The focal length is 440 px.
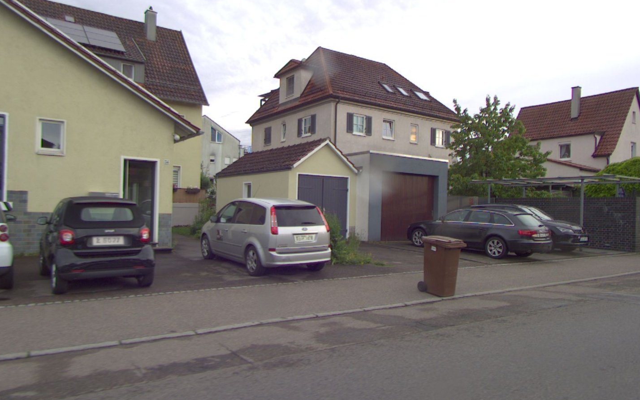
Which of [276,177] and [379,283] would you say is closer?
[379,283]

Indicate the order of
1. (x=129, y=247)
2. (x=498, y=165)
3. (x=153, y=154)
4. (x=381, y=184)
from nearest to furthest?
(x=129, y=247)
(x=153, y=154)
(x=381, y=184)
(x=498, y=165)

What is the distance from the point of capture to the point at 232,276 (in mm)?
8641

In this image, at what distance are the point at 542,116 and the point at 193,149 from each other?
102 ft

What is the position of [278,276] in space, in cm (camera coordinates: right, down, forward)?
(-85, 148, 883)

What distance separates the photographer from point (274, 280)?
340 inches

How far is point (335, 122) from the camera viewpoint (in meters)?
25.9

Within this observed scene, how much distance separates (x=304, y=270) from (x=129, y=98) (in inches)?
273

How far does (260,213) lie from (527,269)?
719 centimetres

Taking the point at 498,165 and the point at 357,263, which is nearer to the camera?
the point at 357,263

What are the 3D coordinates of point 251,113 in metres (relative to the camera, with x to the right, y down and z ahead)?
(-5.21, -6.24, 32.97)

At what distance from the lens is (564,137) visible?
3648 centimetres

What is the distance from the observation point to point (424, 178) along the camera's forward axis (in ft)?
62.0

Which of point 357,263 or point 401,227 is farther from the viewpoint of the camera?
point 401,227

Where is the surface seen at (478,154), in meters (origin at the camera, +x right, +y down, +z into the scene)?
(8.43, -2.36, 24.53)

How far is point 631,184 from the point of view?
21997 mm

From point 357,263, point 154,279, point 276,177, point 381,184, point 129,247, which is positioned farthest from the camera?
point 381,184

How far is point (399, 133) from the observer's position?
2903 cm

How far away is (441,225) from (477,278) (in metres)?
5.06

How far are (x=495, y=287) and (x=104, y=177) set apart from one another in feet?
32.7

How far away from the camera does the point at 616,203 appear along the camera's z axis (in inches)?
700

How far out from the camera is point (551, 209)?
777 inches

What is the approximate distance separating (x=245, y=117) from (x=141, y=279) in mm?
26900
